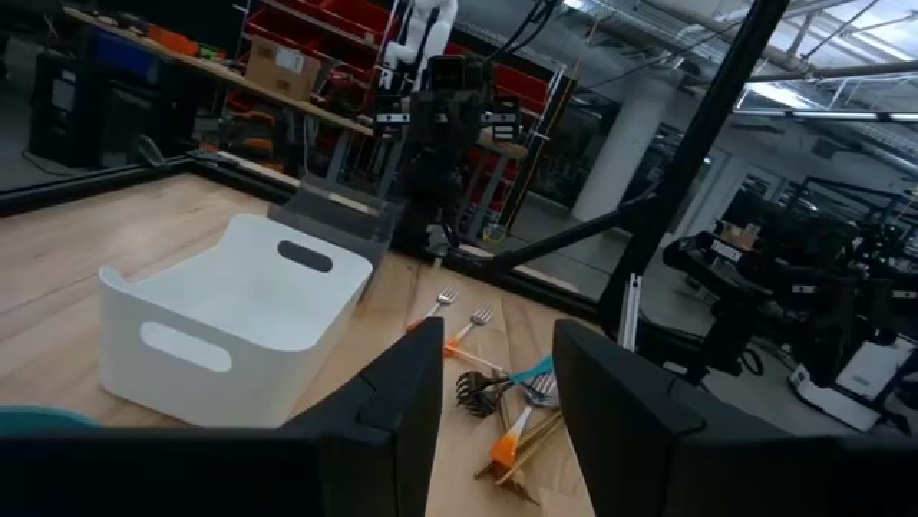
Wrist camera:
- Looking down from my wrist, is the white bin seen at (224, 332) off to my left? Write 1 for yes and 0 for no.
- 1
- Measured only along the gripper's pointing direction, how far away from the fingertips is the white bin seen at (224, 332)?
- 0.145 m
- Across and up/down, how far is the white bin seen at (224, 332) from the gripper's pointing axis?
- 0.151 m to the left / 0.076 m down
